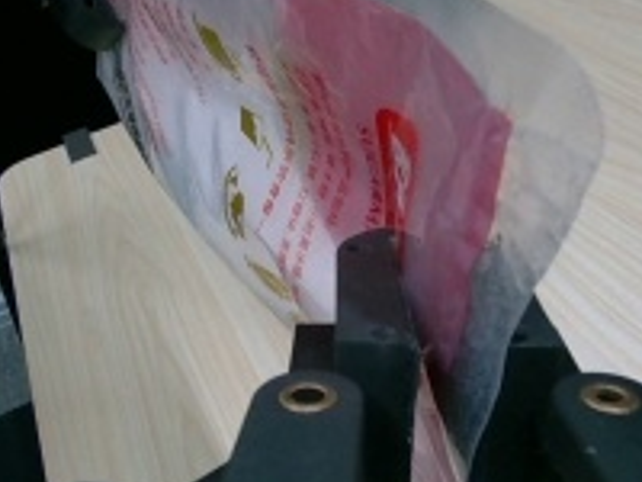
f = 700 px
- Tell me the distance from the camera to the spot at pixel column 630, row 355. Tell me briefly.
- Estimated at 0.310 meters.
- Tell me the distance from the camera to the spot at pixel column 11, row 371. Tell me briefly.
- Estimated at 1.218 meters.
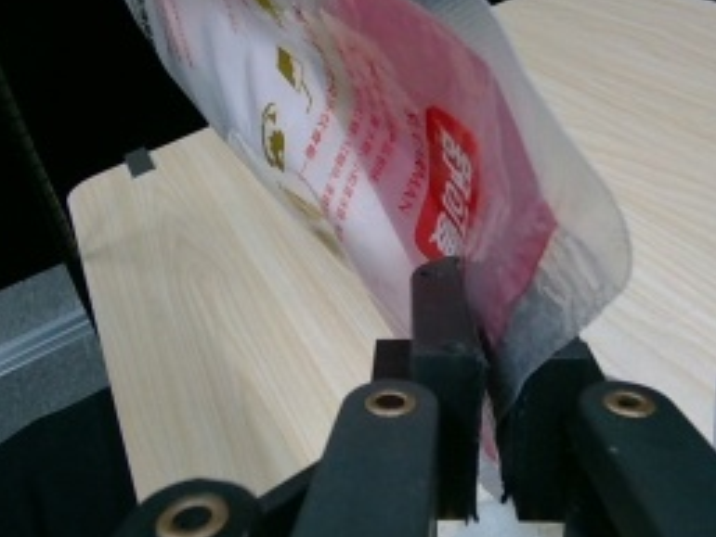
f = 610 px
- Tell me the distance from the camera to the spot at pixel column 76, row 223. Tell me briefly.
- Estimated at 0.505 meters.
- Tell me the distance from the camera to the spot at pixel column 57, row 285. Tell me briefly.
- Estimated at 1.453 meters.
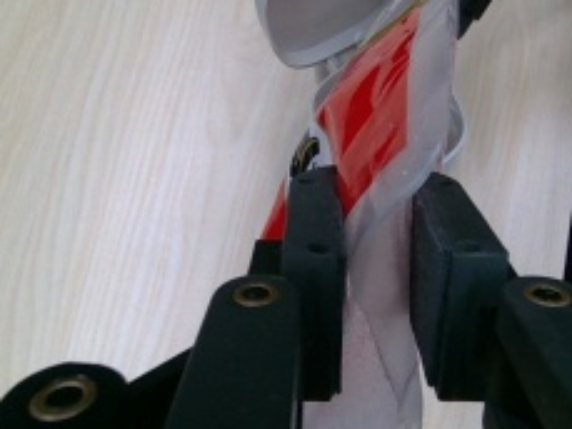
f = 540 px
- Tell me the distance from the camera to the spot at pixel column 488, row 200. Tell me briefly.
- Estimated at 0.363 meters.
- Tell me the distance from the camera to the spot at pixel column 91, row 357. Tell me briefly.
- Estimated at 0.382 meters.
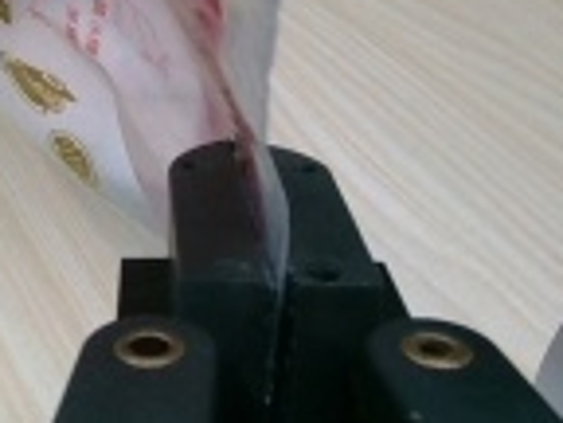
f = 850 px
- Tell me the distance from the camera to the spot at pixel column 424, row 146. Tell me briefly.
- Estimated at 0.366 meters.
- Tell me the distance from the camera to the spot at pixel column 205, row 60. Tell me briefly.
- Estimated at 0.105 meters.
